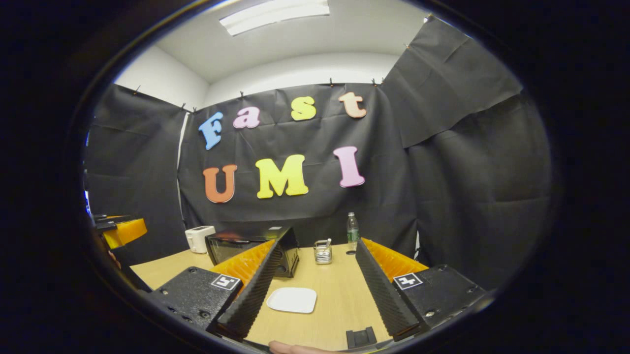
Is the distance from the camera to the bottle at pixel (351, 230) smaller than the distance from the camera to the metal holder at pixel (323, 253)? nope
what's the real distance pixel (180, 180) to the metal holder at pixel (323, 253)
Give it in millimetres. It's about 1388mm.
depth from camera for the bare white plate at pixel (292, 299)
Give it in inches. Close to 13.2in.
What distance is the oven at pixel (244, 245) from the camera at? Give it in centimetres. Somewhere near 48.6cm.
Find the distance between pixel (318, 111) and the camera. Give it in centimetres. About 117.9cm.
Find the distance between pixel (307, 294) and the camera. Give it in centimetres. Around 36.4cm.
